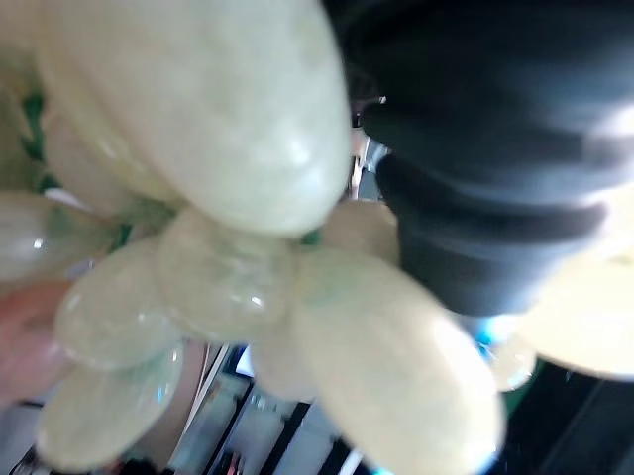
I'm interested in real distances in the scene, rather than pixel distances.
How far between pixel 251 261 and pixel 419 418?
0.05m

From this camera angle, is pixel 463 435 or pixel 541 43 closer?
pixel 541 43

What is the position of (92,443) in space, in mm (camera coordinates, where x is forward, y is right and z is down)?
(88, -66, 54)

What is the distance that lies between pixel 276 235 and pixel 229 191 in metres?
0.01

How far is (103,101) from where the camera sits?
6.5 cm

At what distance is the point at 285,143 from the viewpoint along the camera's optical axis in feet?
0.20

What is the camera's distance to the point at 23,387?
3.25 inches

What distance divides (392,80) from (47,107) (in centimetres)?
8.5

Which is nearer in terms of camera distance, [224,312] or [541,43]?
[541,43]

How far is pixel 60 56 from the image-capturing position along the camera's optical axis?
0.06 m

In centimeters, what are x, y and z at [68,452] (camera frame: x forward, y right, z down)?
(8.7, -7.1, 5.6)

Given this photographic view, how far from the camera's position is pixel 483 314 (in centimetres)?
7.2

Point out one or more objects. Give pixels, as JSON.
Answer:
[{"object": "grapes", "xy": [228, 128]}]

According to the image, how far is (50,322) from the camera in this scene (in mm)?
82

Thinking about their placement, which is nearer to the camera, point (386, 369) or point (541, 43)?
point (541, 43)

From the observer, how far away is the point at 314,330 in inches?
2.89

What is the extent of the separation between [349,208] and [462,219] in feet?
0.11

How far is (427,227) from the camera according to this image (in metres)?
0.06
